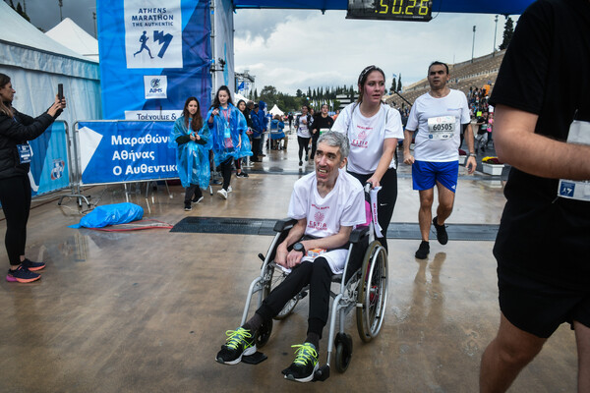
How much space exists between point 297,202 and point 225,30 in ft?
24.2

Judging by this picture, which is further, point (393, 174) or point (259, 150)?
point (259, 150)

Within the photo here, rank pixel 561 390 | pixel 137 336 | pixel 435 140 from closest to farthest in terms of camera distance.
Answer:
1. pixel 561 390
2. pixel 137 336
3. pixel 435 140

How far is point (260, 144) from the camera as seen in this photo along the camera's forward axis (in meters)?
13.1

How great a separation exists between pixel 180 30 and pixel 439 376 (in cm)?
779

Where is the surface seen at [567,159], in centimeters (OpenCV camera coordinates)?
(68, -9, 101)

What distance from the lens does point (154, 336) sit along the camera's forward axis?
8.93 feet

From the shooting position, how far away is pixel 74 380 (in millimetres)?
2262

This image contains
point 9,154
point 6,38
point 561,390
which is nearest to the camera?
point 561,390

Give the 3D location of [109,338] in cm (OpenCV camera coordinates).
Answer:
(-123, 95, 269)

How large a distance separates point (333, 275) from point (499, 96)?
151 cm

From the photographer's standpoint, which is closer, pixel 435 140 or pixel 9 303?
pixel 9 303

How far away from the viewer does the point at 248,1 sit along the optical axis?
29.8 feet

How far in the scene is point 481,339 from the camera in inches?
108

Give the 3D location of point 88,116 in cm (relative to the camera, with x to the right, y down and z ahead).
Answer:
(-459, -178, 896)

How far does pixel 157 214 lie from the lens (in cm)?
597

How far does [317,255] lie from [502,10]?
30.5 feet

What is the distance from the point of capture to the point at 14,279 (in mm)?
3564

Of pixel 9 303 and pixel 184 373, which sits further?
pixel 9 303

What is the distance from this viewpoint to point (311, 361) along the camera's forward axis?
199 centimetres

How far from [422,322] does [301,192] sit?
1.33 m

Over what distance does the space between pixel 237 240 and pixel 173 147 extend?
112 inches

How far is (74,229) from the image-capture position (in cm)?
514
